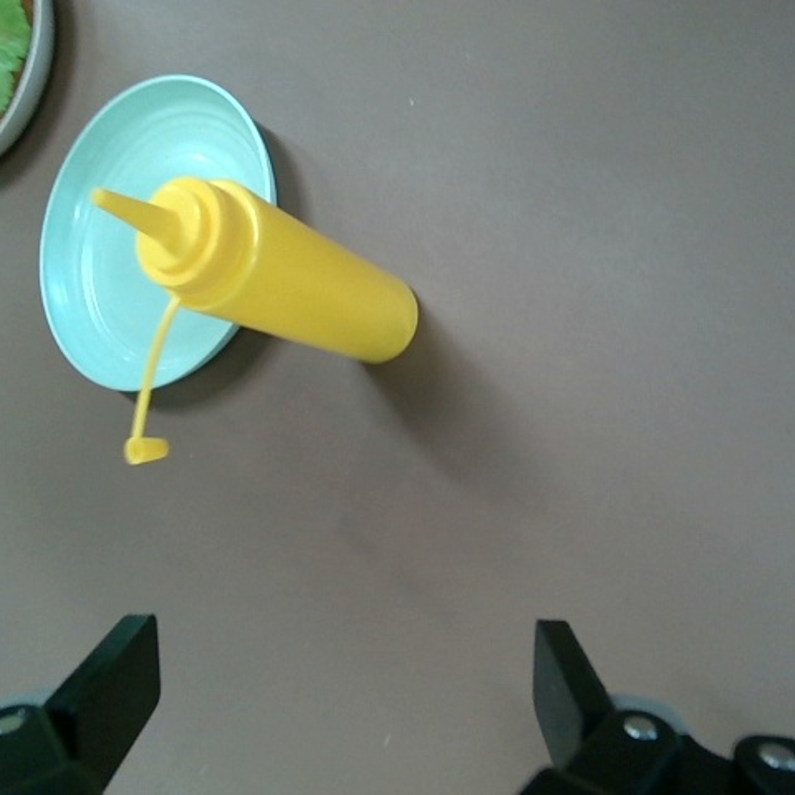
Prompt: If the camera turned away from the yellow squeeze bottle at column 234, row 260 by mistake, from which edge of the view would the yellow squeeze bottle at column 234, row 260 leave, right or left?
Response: Left

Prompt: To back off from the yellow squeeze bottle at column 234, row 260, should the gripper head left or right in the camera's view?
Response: Right

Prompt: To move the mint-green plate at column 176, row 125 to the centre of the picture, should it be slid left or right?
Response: Right

